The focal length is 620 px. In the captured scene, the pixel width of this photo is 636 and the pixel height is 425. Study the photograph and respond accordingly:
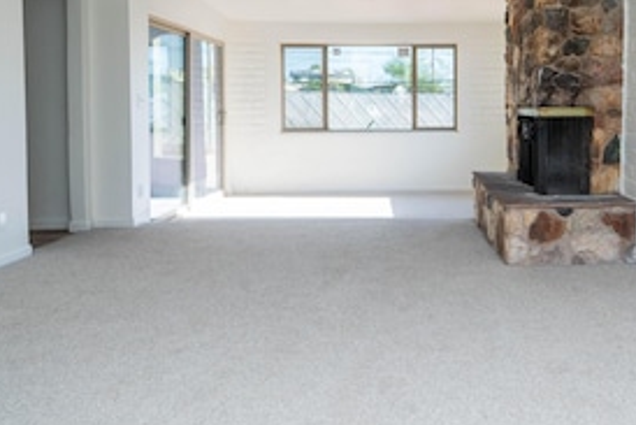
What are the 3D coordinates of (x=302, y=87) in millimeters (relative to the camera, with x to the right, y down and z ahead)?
(-166, -1838, 9071)

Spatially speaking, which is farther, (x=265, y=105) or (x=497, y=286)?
(x=265, y=105)

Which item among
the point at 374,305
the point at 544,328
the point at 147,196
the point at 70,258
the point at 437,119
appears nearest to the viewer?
the point at 544,328

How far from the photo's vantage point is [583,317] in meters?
3.17

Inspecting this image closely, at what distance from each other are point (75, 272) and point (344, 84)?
17.1 ft

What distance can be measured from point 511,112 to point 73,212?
4.03 meters

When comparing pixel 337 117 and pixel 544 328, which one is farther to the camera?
pixel 337 117

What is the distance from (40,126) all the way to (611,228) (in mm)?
4959

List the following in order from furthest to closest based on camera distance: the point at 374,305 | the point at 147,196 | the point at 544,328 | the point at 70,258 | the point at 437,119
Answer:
the point at 437,119 → the point at 147,196 → the point at 70,258 → the point at 374,305 → the point at 544,328

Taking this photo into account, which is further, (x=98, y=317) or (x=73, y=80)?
(x=73, y=80)

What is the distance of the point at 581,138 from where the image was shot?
4.20 m

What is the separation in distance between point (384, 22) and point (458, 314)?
614 centimetres

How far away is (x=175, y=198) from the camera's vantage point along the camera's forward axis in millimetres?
7414

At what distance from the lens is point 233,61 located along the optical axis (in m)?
8.95

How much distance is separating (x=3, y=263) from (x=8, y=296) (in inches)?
32.4

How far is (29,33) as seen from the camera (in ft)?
19.6

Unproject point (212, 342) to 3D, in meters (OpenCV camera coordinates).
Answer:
(-0.45, 0.58, 3.24)

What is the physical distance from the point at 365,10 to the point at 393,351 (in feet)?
19.3

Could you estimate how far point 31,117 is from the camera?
612 centimetres

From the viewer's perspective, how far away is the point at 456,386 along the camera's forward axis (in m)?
2.54

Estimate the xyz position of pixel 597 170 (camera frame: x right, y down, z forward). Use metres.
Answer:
(2.05, -0.29, 4.26)

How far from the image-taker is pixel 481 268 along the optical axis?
4.24 metres

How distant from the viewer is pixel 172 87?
721cm
